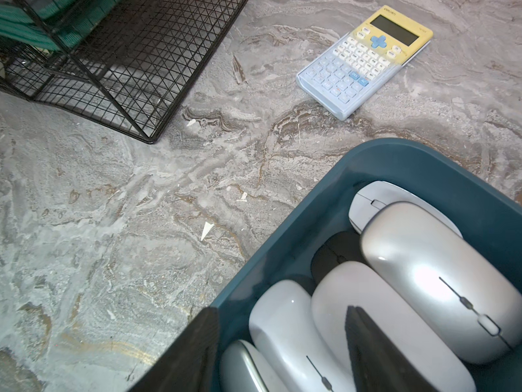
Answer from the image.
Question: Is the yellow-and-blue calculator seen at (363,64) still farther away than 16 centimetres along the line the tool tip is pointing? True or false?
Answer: True

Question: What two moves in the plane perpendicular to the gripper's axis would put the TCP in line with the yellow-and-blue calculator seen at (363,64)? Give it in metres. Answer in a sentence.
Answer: Move the gripper 0.093 metres to the right and 0.100 metres up.

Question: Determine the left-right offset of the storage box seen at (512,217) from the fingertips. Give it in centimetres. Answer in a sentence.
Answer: The left/right displacement of the storage box seen at (512,217) relative to the tool tip is 15.4 centimetres to the right.

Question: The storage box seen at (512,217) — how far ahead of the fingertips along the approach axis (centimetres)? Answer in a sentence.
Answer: Measured along the approach axis, the fingertips are short of the storage box seen at (512,217) by 6.4 centimetres.

